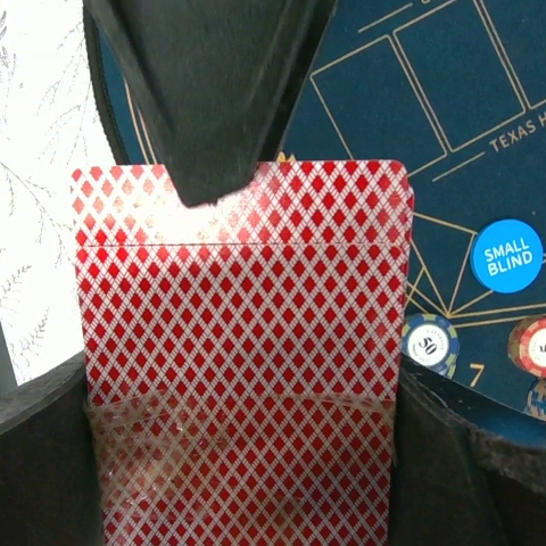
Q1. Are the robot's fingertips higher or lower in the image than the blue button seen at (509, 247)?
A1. Lower

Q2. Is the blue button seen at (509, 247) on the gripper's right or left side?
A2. Right

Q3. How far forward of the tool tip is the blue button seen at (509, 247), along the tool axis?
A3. Around 15.0 centimetres

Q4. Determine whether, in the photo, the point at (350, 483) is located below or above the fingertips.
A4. Below

